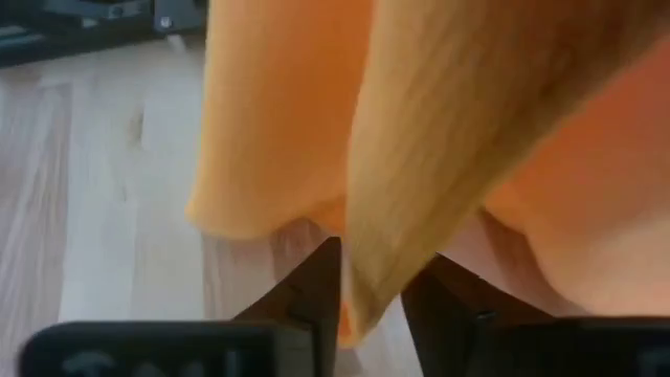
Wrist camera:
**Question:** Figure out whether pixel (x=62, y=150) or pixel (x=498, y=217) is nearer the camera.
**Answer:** It's pixel (x=498, y=217).

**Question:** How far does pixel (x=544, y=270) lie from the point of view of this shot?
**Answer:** Somewhere near 18.4 centimeters.

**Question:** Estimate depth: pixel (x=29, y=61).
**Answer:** Close to 28.5 centimeters.

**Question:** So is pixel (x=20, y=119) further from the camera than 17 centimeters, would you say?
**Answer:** Yes

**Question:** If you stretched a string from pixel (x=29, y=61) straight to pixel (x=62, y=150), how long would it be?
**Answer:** I'd say 10.6 centimeters.

